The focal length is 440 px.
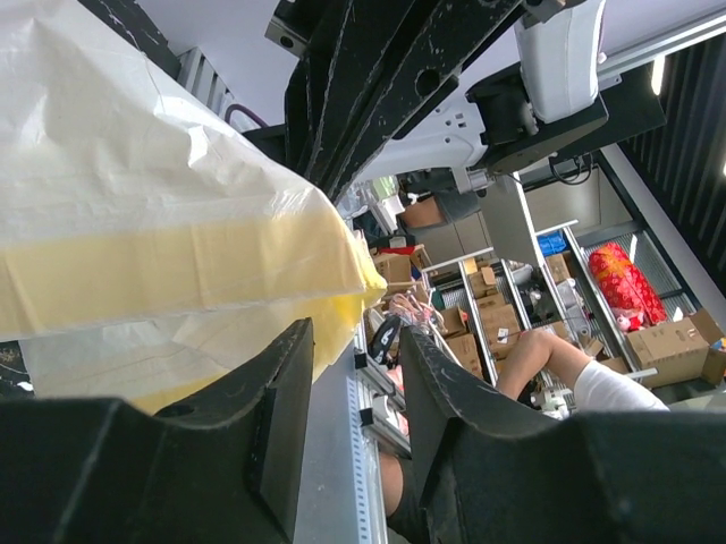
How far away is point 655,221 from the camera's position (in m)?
4.081

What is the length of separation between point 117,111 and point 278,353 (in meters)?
0.081

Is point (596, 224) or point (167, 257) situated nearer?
point (167, 257)

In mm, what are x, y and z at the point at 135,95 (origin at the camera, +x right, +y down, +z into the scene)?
(-65, -51, 124)

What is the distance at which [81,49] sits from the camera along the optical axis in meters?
0.118

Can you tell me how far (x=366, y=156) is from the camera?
0.166m

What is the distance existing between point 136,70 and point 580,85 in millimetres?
382

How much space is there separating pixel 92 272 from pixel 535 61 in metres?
0.351

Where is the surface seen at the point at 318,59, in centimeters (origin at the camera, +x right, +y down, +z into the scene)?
(-1.9, -8.9, 18.1)

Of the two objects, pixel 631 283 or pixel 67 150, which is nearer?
pixel 67 150

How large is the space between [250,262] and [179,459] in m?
0.096

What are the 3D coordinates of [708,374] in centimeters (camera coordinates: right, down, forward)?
(259.0, 74.2, 329.5)

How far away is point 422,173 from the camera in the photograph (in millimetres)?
1536

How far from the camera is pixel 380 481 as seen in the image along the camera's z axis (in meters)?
0.776

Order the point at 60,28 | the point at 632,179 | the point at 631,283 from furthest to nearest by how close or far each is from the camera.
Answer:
the point at 632,179 > the point at 631,283 > the point at 60,28

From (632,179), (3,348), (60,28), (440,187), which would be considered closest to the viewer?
(60,28)

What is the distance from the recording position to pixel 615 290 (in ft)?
11.950

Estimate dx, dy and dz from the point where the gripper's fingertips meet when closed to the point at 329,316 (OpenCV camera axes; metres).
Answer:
(-0.010, -0.005, 0.007)

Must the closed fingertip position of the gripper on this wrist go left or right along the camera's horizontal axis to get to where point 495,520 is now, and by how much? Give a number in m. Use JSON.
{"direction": "right", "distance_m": 0.018}

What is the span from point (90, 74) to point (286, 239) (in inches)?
2.73

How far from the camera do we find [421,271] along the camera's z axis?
4351 mm

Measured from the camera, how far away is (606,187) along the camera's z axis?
4.305 meters

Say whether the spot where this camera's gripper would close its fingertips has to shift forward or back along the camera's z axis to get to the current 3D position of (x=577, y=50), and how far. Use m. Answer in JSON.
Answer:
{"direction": "forward", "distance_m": 0.188}

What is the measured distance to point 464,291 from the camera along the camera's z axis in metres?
4.264

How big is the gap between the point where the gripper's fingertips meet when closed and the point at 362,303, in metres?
0.010

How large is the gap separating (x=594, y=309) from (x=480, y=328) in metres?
0.974

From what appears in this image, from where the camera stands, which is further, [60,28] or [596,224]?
[596,224]
